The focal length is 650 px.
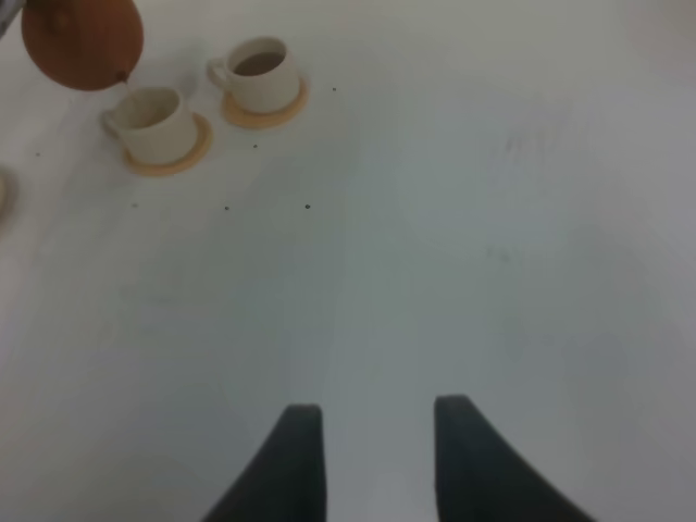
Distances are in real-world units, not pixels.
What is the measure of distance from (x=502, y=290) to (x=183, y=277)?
0.737ft

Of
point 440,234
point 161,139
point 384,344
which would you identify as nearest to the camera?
point 384,344

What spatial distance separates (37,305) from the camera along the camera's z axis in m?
0.483

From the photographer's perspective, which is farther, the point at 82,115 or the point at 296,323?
the point at 82,115

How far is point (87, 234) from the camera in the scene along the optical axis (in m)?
0.520

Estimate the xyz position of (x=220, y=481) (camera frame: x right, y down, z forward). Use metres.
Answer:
(-0.071, 0.122, 0.372)

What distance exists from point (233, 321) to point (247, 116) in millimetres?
214

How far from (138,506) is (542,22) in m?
0.508

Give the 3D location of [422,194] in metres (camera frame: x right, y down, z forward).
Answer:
(0.057, -0.053, 0.483)

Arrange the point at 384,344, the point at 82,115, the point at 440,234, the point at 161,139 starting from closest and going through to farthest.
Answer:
the point at 384,344 < the point at 440,234 < the point at 161,139 < the point at 82,115

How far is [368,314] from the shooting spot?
423mm

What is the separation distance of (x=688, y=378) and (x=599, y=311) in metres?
0.060

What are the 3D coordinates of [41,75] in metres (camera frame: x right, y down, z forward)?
(-0.312, -0.195, 0.679)

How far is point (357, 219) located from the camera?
1.572ft

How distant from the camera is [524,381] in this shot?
1.234 ft

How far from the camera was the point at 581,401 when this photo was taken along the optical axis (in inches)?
14.30

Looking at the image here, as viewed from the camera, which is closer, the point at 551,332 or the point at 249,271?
the point at 551,332

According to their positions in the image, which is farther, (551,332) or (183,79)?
(183,79)

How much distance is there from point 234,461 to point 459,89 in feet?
1.152

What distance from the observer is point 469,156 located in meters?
0.500

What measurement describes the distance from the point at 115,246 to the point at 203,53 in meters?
0.248

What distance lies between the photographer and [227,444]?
1.263 feet

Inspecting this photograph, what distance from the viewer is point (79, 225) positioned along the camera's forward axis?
52.8cm
